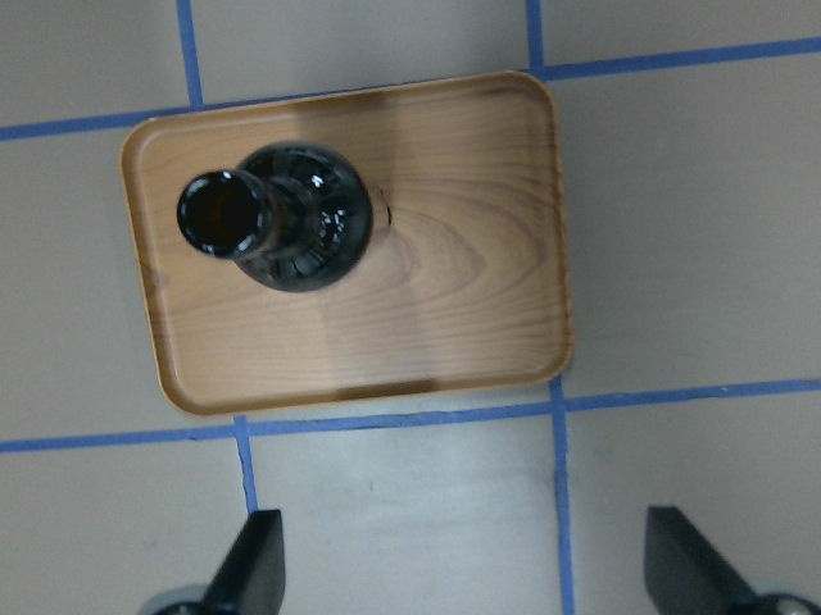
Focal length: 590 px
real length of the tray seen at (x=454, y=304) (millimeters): 312
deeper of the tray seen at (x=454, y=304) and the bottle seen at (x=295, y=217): tray
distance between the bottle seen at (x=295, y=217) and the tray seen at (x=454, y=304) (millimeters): 230
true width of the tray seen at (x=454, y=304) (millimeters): 222
